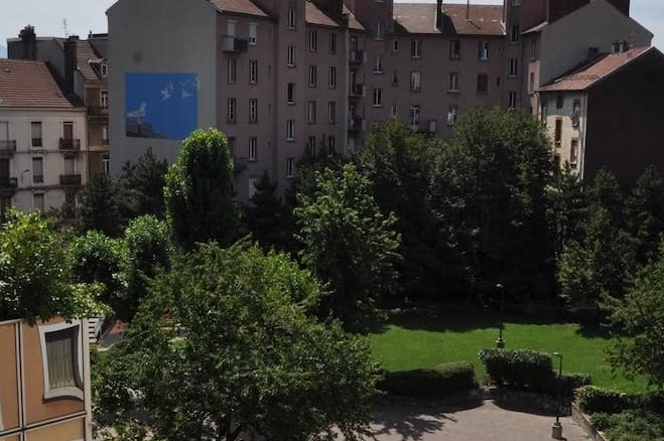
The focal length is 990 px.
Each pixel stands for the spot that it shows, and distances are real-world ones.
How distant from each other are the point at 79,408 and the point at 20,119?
55.6 m

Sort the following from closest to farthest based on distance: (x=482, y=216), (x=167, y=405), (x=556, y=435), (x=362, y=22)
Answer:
1. (x=167, y=405)
2. (x=556, y=435)
3. (x=482, y=216)
4. (x=362, y=22)

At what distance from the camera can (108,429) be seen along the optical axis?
35572 millimetres

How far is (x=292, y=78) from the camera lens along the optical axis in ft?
223

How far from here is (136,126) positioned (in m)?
66.2

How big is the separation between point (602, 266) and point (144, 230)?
2527 centimetres

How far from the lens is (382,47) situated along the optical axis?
75.9 m

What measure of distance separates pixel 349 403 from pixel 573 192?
35181mm

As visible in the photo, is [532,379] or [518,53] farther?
[518,53]

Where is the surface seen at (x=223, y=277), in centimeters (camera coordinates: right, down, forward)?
(-333, 176, 3055)

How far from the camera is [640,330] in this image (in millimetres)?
43756

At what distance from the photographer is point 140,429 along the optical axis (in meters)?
28.9

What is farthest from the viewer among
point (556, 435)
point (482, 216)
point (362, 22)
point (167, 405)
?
point (362, 22)

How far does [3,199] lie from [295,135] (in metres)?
19.7

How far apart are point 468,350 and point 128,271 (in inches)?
678

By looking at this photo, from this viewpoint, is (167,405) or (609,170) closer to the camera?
(167,405)

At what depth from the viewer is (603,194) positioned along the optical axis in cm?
5940

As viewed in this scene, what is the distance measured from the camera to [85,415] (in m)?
15.0

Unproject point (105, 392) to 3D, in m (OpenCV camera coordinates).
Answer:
(-6.62, 5.03, 29.02)

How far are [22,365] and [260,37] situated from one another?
52902 millimetres

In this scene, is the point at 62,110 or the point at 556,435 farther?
the point at 62,110

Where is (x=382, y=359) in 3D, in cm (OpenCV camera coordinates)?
(240, 664, 4655)

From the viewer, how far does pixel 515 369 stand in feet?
144
